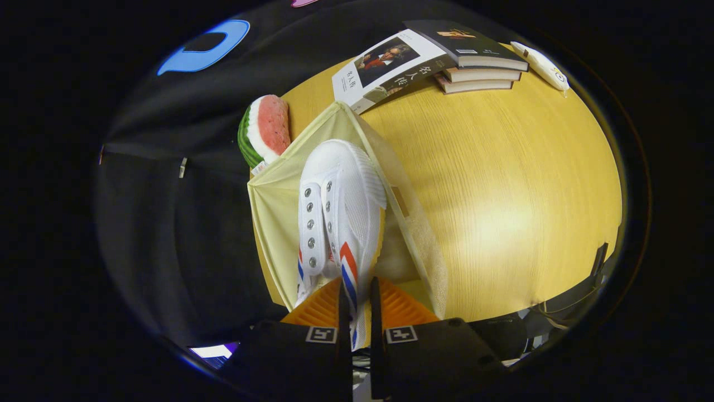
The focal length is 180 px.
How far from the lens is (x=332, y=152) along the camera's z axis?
163 millimetres

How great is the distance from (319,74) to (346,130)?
0.486 metres

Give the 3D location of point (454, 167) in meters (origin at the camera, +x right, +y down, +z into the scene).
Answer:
(0.158, -0.079, 0.279)

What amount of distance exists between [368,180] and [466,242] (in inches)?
9.20

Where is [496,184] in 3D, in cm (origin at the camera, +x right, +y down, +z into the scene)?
(22.2, -4.5, 24.2)

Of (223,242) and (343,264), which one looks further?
(223,242)

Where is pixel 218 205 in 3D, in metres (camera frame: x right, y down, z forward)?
(-0.728, -0.015, 0.717)

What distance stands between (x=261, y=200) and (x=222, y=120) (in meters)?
0.693

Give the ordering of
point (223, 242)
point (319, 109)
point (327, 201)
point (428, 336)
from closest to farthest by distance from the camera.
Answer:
point (428, 336) < point (327, 201) < point (319, 109) < point (223, 242)

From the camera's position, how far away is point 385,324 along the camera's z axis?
7.8 centimetres

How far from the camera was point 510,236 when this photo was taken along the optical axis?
228 mm

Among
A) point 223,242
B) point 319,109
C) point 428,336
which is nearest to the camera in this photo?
point 428,336

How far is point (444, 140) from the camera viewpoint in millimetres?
283

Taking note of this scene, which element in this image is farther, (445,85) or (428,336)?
(445,85)

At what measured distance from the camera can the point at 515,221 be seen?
0.224 meters

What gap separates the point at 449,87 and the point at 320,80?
1.343 ft

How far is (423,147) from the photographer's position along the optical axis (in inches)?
11.92

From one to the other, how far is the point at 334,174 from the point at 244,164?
0.969 m

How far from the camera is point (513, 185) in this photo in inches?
8.89

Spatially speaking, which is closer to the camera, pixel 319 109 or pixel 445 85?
pixel 445 85

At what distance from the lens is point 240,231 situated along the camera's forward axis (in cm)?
78.9

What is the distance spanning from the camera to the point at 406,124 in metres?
0.316

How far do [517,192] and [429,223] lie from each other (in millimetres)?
173
